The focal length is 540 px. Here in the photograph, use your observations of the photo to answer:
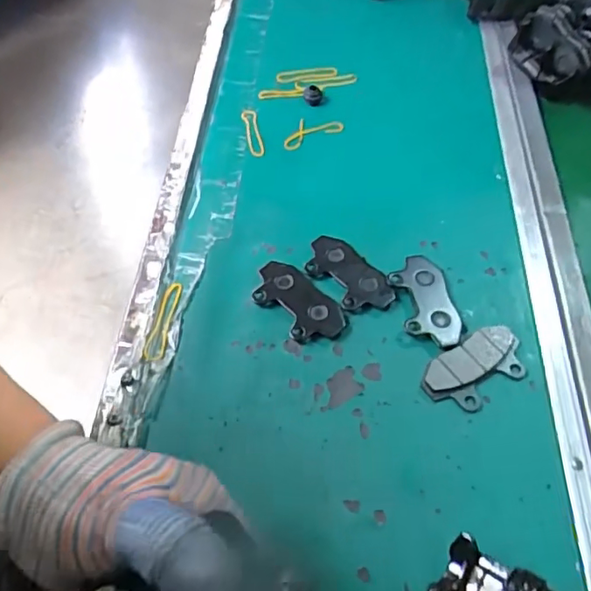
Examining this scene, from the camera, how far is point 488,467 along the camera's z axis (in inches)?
12.49

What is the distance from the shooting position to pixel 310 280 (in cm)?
38.7

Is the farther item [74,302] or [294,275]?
[74,302]

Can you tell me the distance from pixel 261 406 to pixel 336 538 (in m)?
0.088

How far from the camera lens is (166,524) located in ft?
0.632

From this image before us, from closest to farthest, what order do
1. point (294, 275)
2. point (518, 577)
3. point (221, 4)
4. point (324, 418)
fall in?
point (518, 577) → point (324, 418) → point (294, 275) → point (221, 4)

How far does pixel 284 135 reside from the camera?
479 mm

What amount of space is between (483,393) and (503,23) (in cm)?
44.2

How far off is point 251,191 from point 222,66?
17.0cm

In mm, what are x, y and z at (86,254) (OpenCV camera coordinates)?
(-525, -102, 1354)

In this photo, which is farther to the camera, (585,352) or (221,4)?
(221,4)

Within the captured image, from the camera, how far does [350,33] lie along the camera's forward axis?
0.608 meters

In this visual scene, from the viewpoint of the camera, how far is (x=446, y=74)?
0.584 metres

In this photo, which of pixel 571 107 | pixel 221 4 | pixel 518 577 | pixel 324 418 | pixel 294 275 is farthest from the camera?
pixel 221 4

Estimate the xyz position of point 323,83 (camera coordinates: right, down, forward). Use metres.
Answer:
(0.027, -0.203, 0.519)

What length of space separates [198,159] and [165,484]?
0.308 meters

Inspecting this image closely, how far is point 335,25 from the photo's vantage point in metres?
0.606

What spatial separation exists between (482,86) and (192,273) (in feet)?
1.189

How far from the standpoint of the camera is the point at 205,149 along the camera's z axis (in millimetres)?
466

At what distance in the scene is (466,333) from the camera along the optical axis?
14.29 inches

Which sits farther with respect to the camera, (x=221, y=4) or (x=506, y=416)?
(x=221, y=4)

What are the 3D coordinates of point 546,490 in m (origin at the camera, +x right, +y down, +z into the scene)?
(0.144, 0.112, 0.307)

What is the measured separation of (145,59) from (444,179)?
8.155 ft
